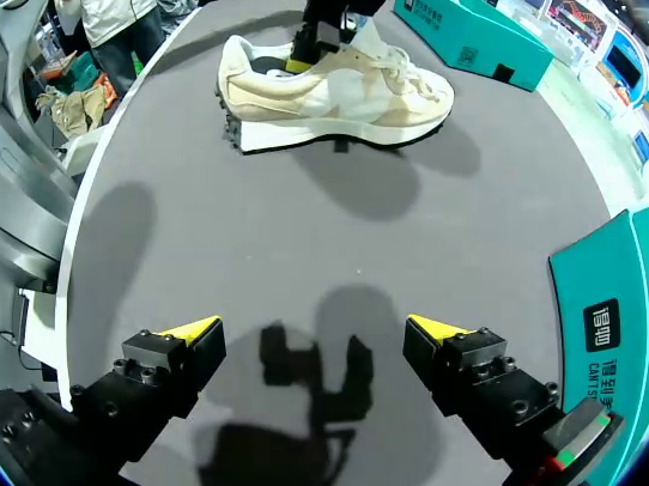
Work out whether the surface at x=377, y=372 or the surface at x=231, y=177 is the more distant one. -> the surface at x=231, y=177
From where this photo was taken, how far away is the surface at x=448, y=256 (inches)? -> approximately 9.1 inches
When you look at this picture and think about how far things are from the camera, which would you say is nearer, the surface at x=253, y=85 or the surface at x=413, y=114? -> the surface at x=253, y=85
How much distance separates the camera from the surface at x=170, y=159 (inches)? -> approximately 10.2 inches
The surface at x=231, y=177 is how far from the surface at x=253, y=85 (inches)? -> approximately 4.0 inches
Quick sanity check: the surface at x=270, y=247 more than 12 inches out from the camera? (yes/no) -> no
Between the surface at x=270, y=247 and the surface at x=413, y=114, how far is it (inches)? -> approximately 8.3 inches
